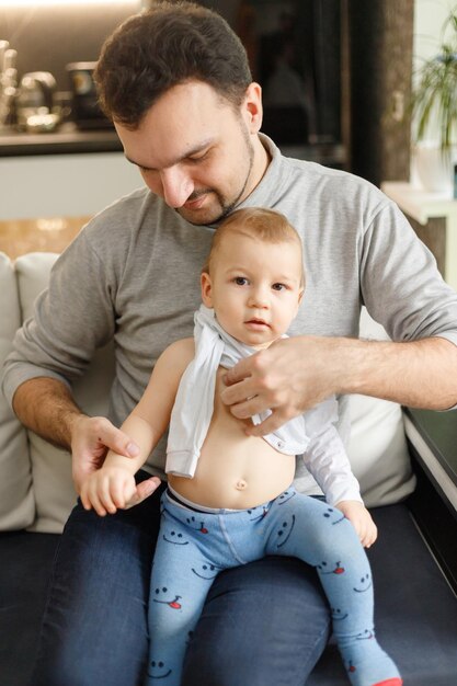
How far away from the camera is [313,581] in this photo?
1.38 metres

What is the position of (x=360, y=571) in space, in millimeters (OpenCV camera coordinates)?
(194, 338, 1324)

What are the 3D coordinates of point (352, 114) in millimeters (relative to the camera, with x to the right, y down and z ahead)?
(567, -1046, 4102)

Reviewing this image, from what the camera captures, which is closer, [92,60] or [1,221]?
[1,221]

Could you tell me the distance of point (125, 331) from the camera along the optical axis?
167 cm

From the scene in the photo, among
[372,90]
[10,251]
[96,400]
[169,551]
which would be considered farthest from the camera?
[372,90]

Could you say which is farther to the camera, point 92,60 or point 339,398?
point 92,60

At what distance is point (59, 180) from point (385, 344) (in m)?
2.88

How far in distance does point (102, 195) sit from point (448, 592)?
2894 millimetres

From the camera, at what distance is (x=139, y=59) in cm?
140

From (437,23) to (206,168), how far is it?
6.89ft

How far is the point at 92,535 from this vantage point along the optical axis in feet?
4.83

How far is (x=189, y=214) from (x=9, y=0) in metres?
3.46

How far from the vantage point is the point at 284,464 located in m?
1.44

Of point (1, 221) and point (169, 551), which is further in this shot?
point (1, 221)

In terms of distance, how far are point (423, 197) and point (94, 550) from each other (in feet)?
6.46

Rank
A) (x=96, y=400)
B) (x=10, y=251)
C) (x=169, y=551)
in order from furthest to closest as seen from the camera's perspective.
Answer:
(x=10, y=251) → (x=96, y=400) → (x=169, y=551)

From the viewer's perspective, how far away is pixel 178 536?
4.63 ft

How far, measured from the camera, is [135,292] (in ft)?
5.31

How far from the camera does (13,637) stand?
1536mm

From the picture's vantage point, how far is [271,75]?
3898 mm

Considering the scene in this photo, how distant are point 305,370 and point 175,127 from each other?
435 mm

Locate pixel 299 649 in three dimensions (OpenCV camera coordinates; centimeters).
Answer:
(10, 44, 129)
